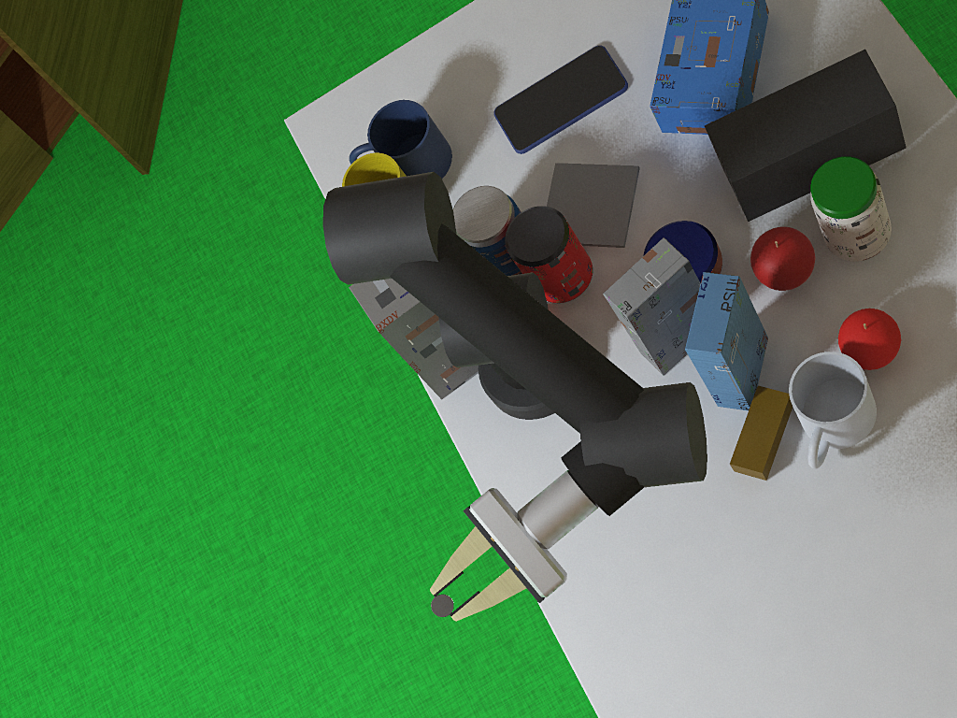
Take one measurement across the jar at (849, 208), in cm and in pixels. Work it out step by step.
Physical size ≈ 7.1 cm
Edges: (818, 219), (883, 197)
Size in pixels = √((883 − 818)² + (219 − 197)²) = 69 px
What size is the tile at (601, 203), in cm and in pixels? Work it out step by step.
Physical size ≈ 10.2 cm
Edges: (549, 194), (631, 209)
Size in pixels = √((631 − 549)² + (209 − 194)²) = 83 px
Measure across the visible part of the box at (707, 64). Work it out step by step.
Physical size ≈ 11.3 cm
Edges: (660, 56), (756, 74)
Size in pixels = √((756 − 660)² + (74 − 56)²) = 98 px
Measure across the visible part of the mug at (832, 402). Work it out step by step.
Physical size ≈ 10.2 cm
Edges: (819, 354), (846, 447)
Size in pixels = √((846 − 819)² + (447 − 354)²) = 97 px
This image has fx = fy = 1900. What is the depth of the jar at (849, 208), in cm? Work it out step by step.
Depth = focal length × physical size ÷ size in pixels = 1900 × 7.1 ÷ 69 = 195.5 cm
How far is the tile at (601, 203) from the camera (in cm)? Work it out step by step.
Depth = focal length × physical size ÷ size in pixels = 1900 × 10.2 ÷ 83 = 233.5 cm
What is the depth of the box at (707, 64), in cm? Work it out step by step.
Depth = focal length × physical size ÷ size in pixels = 1900 × 11.3 ÷ 98 = 219.1 cm
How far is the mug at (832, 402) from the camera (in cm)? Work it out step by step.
Depth = focal length × physical size ÷ size in pixels = 1900 × 10.2 ÷ 97 = 199.8 cm
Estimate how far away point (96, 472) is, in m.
3.248
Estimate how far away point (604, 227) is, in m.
2.192
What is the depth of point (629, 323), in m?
1.980
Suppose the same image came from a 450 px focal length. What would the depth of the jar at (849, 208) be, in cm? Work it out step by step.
Depth = focal length × physical size ÷ size in pixels = 450 × 7.1 ÷ 69 = 46.3 cm
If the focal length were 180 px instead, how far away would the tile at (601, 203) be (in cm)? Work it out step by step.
Depth = focal length × physical size ÷ size in pixels = 180 × 10.2 ÷ 83 = 22.1 cm
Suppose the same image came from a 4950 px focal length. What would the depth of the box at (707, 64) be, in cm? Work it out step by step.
Depth = focal length × physical size ÷ size in pixels = 4950 × 11.3 ÷ 98 = 570.8 cm
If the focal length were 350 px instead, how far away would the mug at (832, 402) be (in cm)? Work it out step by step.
Depth = focal length × physical size ÷ size in pixels = 350 × 10.2 ÷ 97 = 36.8 cm
